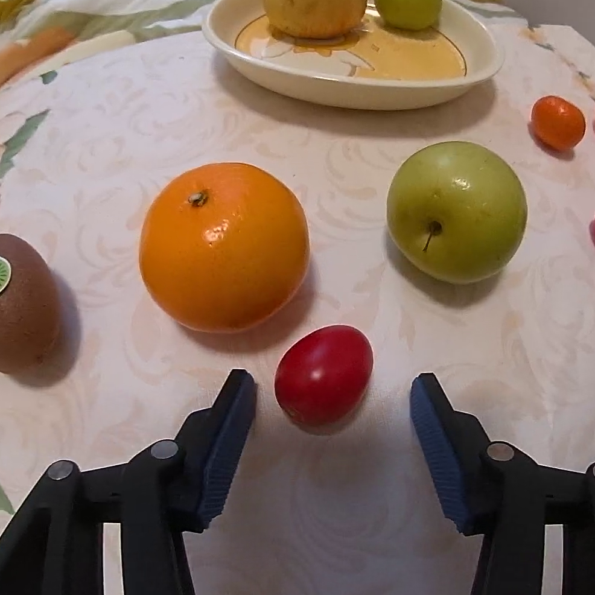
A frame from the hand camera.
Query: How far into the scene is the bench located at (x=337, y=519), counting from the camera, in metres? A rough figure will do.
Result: Approximately 0.11 m.
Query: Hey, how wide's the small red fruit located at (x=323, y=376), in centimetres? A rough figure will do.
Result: roughly 3 cm
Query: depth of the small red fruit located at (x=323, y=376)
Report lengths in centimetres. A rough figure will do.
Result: That's 10 cm.
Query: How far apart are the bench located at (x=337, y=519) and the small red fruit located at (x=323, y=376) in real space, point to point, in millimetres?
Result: Roughly 53 mm.
